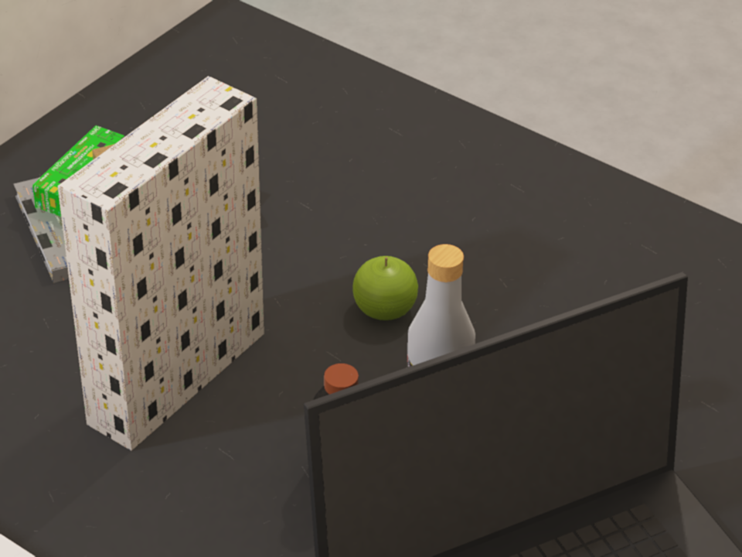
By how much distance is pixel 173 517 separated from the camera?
172.5 cm

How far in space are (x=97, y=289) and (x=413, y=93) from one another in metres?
0.653

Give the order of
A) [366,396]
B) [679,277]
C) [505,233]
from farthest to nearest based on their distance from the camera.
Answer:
1. [505,233]
2. [679,277]
3. [366,396]

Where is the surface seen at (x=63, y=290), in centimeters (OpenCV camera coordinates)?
(-31.3, 1.2, 194.9)

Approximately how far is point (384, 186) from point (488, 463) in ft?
1.698

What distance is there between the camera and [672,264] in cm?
199.2

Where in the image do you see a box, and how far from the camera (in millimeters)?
(165, 259), 1696 millimeters

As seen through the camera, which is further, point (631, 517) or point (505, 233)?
point (505, 233)

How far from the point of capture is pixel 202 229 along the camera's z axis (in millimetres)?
1727

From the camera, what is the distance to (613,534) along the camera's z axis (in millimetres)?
1701

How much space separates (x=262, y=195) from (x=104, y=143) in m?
0.178

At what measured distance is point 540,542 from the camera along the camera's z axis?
1.694 metres

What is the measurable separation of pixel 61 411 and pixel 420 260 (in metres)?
0.413

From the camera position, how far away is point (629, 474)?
173.5 centimetres

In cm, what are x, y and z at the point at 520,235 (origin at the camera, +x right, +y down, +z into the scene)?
(15.8, -4.5, 202.3)

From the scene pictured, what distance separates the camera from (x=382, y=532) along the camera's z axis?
1.624m

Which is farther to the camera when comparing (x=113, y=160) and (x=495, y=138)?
(x=495, y=138)

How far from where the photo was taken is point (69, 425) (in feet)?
5.933
